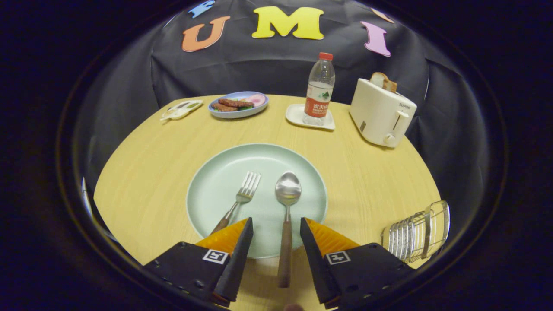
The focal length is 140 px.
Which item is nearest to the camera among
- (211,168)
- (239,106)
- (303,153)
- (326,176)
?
(211,168)

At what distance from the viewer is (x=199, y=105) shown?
1.492 ft

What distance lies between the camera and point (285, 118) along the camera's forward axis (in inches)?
15.54

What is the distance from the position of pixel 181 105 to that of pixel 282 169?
0.578m

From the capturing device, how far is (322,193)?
183 millimetres

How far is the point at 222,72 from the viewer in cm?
54.3

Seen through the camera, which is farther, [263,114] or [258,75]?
[258,75]

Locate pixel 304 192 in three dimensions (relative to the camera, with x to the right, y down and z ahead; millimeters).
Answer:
(36, 60, 202)

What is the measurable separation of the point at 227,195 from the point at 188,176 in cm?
9.9

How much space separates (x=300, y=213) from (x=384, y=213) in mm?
157

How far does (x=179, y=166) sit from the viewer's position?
232 mm

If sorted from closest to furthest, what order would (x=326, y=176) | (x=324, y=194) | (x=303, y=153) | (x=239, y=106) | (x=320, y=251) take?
(x=320, y=251)
(x=324, y=194)
(x=326, y=176)
(x=303, y=153)
(x=239, y=106)

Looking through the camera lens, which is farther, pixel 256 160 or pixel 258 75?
pixel 258 75

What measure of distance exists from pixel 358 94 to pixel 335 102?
0.304 metres

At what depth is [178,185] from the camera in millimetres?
198

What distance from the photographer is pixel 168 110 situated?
42.2 cm

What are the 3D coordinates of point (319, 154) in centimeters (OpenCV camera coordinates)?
(8.2, -0.8, 28.3)

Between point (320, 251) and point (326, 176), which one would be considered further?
point (326, 176)

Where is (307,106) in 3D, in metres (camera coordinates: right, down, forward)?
(0.070, -0.150, 0.332)

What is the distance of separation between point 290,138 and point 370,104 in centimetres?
23.5

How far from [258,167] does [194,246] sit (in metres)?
0.183

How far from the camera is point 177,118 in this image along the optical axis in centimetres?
37.9

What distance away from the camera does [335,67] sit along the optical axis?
486mm
